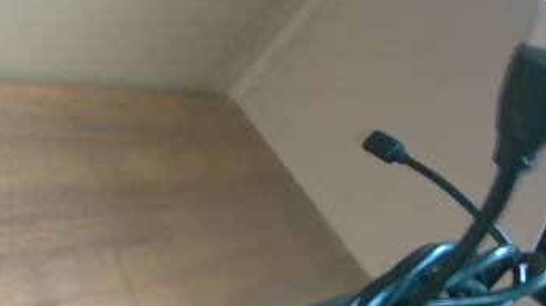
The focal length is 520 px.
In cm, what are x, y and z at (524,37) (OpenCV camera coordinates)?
(35.3, -16.6, 80.2)

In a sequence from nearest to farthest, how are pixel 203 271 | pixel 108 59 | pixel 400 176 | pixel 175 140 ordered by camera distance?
pixel 203 271
pixel 108 59
pixel 175 140
pixel 400 176

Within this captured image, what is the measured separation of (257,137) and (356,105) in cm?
20.3

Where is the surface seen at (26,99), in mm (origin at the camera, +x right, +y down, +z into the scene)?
(-343, -75, 669)

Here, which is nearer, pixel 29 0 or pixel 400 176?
pixel 29 0

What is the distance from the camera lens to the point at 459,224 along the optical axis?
855mm

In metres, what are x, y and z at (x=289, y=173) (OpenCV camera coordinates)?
(0.027, 0.039, 1.006)

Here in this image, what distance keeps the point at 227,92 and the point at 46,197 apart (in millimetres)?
555

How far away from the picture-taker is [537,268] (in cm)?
21.3

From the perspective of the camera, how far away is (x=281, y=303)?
0.725 metres

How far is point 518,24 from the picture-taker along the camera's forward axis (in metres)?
0.805

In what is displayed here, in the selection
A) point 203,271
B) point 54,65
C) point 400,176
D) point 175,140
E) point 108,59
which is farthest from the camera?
point 400,176

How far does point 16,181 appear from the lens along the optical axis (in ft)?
1.848

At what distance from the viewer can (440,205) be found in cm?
87.1

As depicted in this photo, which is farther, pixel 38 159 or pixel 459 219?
pixel 459 219

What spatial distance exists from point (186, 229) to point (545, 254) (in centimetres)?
53.4

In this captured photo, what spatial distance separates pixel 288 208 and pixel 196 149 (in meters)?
0.192

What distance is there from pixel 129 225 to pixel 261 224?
0.822ft

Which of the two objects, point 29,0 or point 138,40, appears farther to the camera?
point 138,40

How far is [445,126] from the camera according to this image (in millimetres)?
864

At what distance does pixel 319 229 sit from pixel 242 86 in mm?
336

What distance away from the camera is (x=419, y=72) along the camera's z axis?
2.899 feet

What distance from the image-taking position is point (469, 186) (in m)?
0.847
